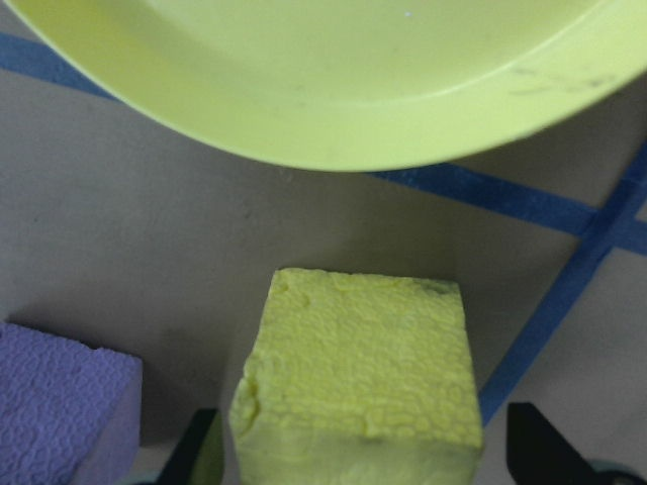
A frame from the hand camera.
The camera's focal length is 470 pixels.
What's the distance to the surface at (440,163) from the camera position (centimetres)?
Approx. 13.2 centimetres.
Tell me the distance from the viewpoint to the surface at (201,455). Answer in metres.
Approx. 0.122 metres.
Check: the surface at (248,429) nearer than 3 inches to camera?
No.
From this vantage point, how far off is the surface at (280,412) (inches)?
Approx. 4.2 inches.
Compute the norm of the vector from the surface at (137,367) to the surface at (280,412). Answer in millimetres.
Approx. 99 millimetres.
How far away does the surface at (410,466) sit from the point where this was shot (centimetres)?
Approx. 10.7 centimetres.
